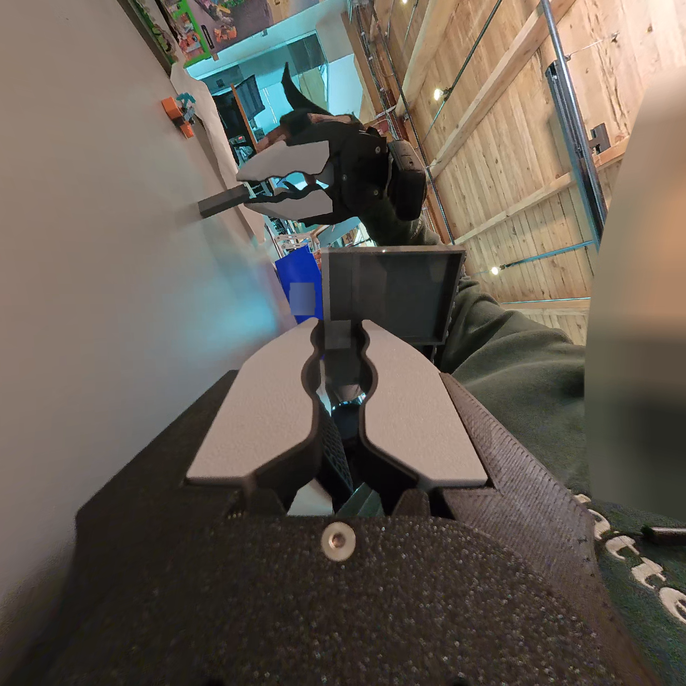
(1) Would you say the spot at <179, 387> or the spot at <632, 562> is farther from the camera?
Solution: the spot at <632, 562>
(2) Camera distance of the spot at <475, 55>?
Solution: 3.318 meters
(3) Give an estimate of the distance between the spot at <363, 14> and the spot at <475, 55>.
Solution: 2.837 meters
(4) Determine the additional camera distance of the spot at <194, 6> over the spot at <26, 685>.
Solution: 0.352 meters
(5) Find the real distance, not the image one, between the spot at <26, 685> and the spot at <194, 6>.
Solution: 0.633 meters
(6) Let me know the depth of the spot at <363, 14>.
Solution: 4.770 meters
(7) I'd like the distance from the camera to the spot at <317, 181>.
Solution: 0.331 meters
